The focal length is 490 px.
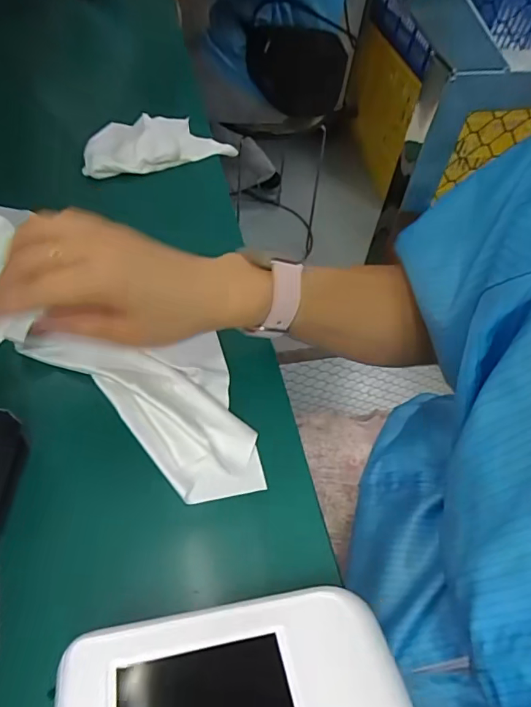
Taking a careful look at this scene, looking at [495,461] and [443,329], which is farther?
[443,329]

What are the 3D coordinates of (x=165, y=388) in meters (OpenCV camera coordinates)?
(-0.070, 0.025, 0.341)

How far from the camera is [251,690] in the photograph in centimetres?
22.1

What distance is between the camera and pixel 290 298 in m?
0.319

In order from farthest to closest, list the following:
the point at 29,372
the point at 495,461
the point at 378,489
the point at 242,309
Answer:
the point at 378,489, the point at 29,372, the point at 242,309, the point at 495,461

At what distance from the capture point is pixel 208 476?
1.029ft

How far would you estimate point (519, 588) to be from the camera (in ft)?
0.720

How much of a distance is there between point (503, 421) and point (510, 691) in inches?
4.70

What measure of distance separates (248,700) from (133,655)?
5.6 cm

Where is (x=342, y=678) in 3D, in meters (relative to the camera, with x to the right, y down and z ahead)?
(0.035, 0.150, 0.225)

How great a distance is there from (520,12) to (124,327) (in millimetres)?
299

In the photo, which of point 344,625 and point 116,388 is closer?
point 344,625

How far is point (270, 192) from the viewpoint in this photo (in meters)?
1.587

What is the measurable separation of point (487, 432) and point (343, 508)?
0.232 metres

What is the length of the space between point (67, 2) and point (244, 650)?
34.89 inches

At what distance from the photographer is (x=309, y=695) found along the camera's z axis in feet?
0.723

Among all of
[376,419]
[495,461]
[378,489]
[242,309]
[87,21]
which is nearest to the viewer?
[495,461]

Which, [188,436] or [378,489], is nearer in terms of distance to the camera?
[188,436]

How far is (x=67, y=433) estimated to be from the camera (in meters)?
0.350

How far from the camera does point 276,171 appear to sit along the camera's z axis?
1.547 metres

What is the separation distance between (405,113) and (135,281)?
1700 mm

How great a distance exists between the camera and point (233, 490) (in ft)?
1.026

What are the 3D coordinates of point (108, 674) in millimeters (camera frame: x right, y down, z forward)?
(-70, 144, 219)
